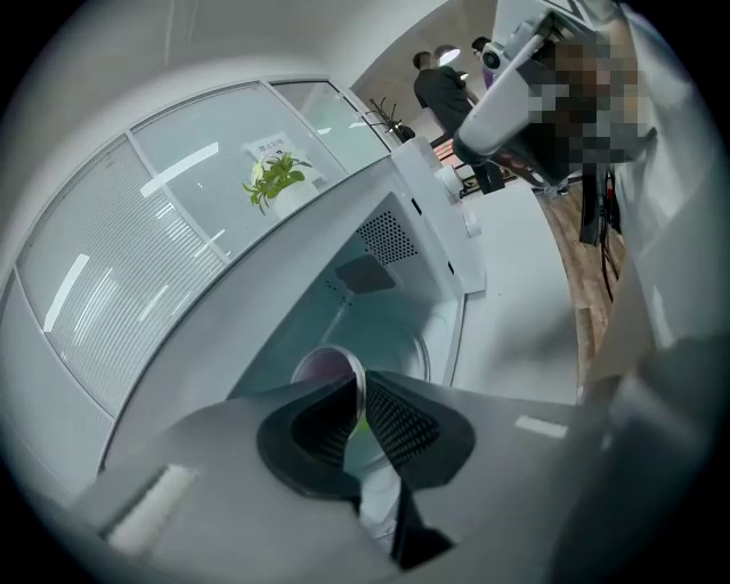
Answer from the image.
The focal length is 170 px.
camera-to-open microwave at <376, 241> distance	0.23 meters
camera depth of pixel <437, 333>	0.22 meters
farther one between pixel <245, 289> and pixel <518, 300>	Pixel <518, 300>
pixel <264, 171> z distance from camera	0.22 meters
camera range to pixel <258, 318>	0.07 meters
